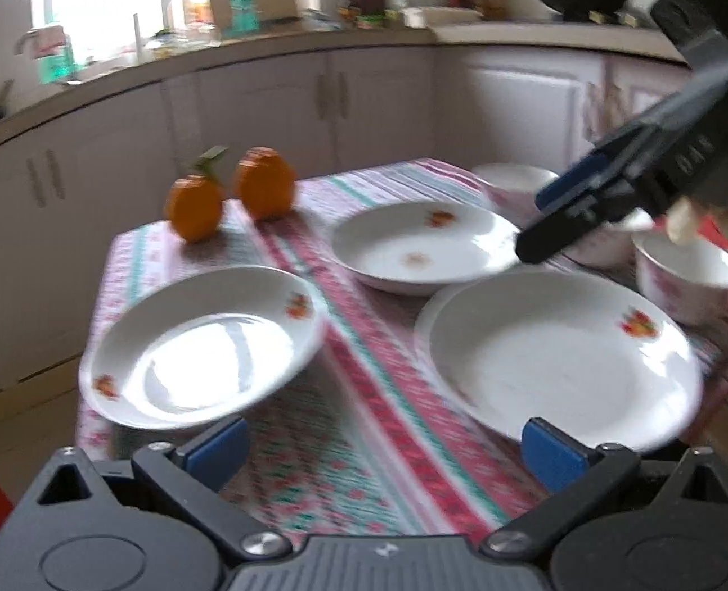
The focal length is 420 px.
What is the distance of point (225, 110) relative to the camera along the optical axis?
1.014 metres

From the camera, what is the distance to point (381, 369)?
278 millimetres

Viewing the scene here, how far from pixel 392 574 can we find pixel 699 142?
0.522ft

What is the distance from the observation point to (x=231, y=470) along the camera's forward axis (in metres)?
0.118

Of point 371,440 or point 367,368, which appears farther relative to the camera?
point 367,368

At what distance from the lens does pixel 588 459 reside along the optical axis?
0.088m

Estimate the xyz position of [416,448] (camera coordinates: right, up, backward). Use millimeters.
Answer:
(28, -84, -218)

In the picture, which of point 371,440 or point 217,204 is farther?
point 217,204

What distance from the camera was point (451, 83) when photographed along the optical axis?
119.9cm

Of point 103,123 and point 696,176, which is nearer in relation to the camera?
point 696,176

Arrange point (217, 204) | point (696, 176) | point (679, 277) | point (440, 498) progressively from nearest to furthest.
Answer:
point (696, 176) → point (440, 498) → point (679, 277) → point (217, 204)

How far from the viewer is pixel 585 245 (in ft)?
1.144

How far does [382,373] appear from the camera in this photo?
27.3 centimetres

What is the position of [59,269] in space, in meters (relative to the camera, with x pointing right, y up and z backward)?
(-0.854, 0.087, -0.946)

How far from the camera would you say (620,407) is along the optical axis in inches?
8.51

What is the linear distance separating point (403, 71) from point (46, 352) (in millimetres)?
1404

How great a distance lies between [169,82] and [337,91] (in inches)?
19.06

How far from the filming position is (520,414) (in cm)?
22.8

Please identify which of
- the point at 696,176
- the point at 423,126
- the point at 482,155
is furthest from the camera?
the point at 423,126

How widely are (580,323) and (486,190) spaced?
0.213 meters

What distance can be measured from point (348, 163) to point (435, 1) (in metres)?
0.777

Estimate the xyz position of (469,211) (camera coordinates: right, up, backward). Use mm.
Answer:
(112, 91, -434)

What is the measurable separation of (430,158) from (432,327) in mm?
1245
